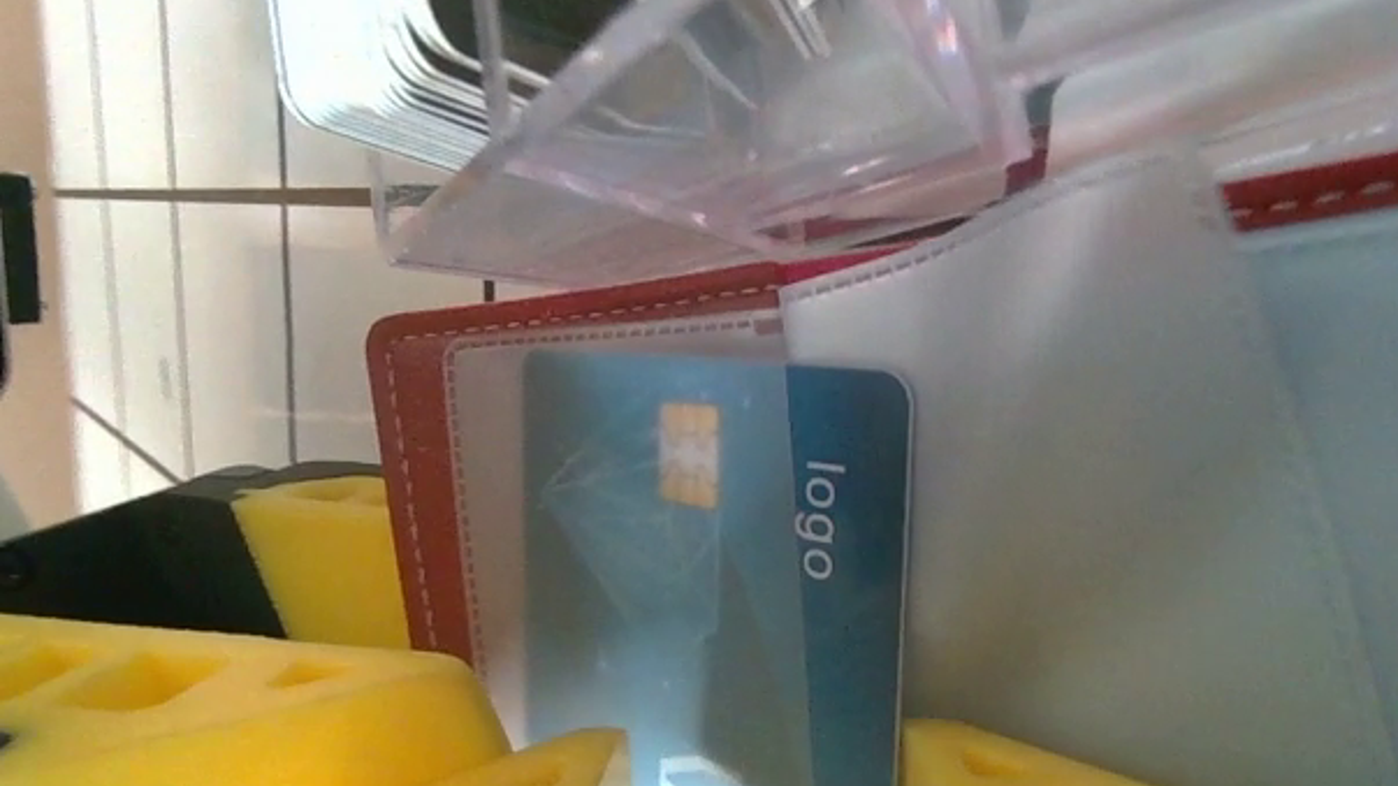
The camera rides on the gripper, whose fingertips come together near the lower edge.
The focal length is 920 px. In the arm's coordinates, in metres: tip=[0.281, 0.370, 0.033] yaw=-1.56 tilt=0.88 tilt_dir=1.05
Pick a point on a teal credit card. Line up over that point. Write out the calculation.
Teal credit card: pixel (699, 608)
Going straight down, the gripper lands at: (761, 769)
Error right in the image: about -0.007 m
Error up in the image: about 0.016 m
Image right, in the arm's axes = (cos(yaw), sin(yaw)) = (cos(-1.56), sin(-1.56)) = (0.011, -1.000)
Image up, in the arm's axes = (-sin(yaw), cos(yaw)) = (1.000, 0.011)
Move = error right * image right + error up * image up = -0.007 * (0.011, -1.000) + 0.016 * (1.000, 0.011) = (0.016, 0.007) m
Target = tip + move = (0.281, 0.370) + (0.016, 0.007) = (0.297, 0.377) m
Distance to move = sqrt(0.016^2 + 0.007^2) = 0.017 m
Lined up already (within 0.02 m)? 0.017 < 0.02, so yes
